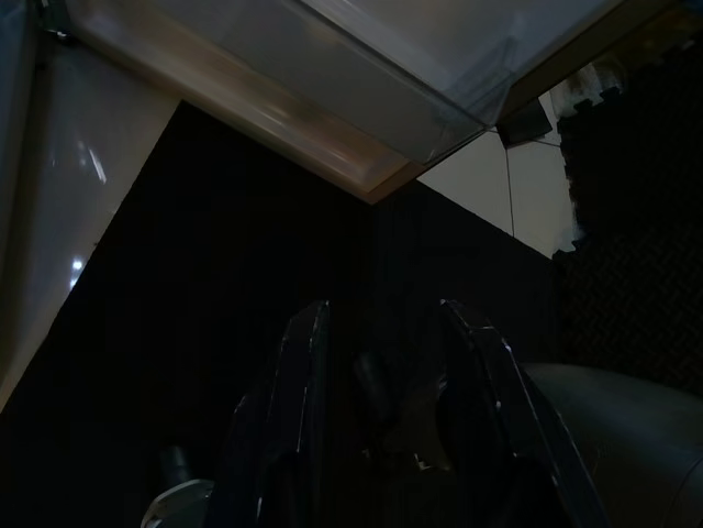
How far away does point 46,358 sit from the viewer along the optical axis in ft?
1.798

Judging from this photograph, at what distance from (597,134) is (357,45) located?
0.869 m

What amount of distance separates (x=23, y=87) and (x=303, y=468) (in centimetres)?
65.6

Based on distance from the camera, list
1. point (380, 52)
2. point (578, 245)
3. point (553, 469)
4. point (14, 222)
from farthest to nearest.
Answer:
point (578, 245), point (14, 222), point (380, 52), point (553, 469)

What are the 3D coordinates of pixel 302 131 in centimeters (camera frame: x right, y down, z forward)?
(-8.0, -21.0, 68.1)

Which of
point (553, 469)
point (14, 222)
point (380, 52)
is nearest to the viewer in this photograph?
point (553, 469)

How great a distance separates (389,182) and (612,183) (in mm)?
600

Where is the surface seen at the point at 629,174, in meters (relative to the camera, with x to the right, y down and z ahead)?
(0.600, -0.200, 0.941)

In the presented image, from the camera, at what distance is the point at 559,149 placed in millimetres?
1048

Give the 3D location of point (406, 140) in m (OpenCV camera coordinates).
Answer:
(0.053, -0.127, 0.439)

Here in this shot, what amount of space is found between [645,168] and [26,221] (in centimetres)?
111.5

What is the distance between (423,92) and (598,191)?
0.781 meters

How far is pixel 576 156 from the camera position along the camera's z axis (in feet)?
3.433

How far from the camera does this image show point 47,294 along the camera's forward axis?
56.1cm

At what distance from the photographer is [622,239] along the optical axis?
35.57 inches

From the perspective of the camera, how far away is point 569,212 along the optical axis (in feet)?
3.385

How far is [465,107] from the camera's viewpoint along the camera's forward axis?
395 mm

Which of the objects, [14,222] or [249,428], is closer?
[249,428]

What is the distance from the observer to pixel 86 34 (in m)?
0.576

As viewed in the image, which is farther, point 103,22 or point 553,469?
point 103,22

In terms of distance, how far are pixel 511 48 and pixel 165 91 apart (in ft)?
1.667

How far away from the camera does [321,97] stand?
1.357 ft
